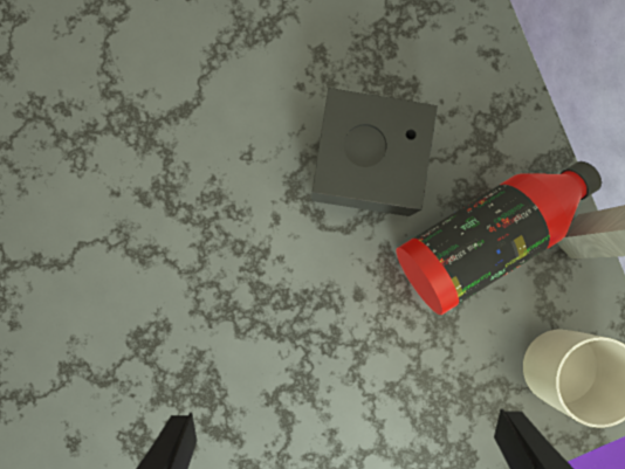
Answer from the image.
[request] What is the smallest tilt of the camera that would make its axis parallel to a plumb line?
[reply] Approximately 5 deg
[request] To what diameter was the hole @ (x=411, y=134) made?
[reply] Approximately 0.01 m
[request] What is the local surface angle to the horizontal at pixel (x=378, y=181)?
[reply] Approximately 0 deg
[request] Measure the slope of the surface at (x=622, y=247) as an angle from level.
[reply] Approximately 90 deg
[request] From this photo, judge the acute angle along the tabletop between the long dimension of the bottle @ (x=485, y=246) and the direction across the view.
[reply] Approximately 32 deg
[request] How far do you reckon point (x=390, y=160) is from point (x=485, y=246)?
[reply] Approximately 0.10 m
